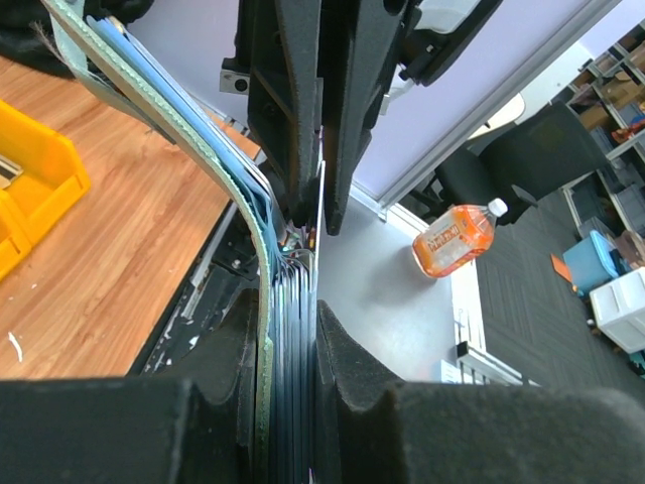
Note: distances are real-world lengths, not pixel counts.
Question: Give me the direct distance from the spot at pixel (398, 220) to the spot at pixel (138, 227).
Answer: 59.4 centimetres

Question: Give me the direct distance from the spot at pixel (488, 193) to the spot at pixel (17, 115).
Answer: 237.6 centimetres

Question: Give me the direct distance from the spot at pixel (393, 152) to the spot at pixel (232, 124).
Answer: 33.2 centimetres

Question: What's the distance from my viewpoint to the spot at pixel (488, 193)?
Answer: 248.5 centimetres

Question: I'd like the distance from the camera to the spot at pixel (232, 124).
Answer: 85.9 centimetres

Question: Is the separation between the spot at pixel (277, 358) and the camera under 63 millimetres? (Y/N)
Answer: N

